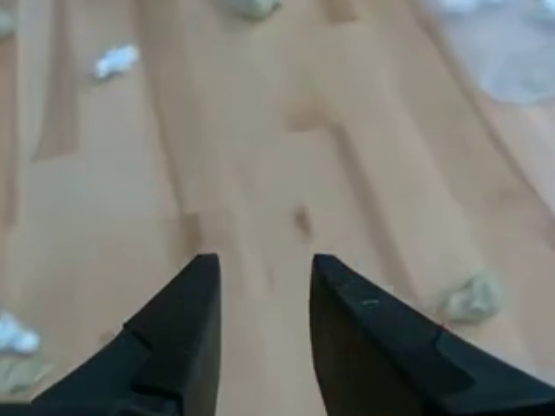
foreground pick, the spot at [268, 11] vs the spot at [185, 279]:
The spot at [185, 279]
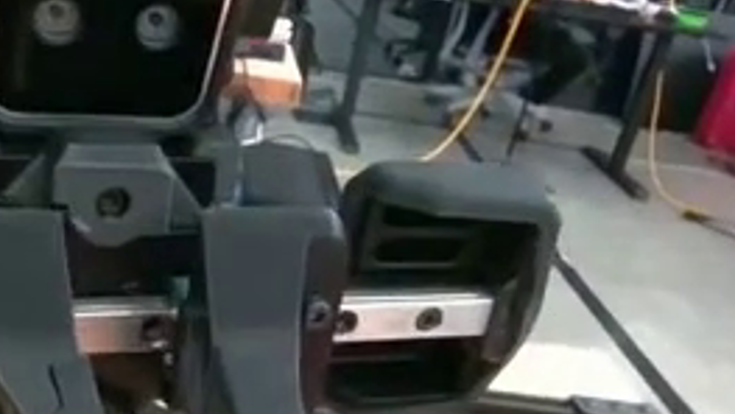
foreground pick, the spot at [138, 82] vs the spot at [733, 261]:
The spot at [138, 82]
